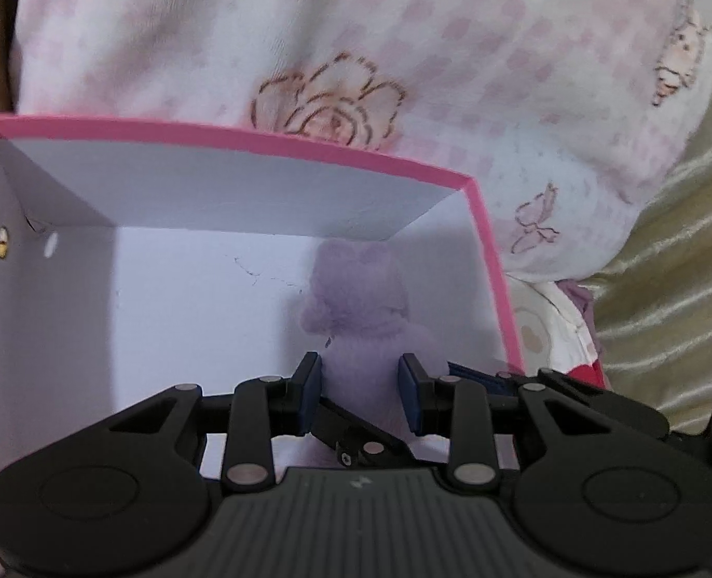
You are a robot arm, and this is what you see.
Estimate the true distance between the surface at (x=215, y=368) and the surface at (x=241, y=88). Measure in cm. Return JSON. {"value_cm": 16.3}
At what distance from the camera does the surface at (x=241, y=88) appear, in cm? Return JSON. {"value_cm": 16.9}
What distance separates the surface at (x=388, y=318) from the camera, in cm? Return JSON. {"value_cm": 16.4}
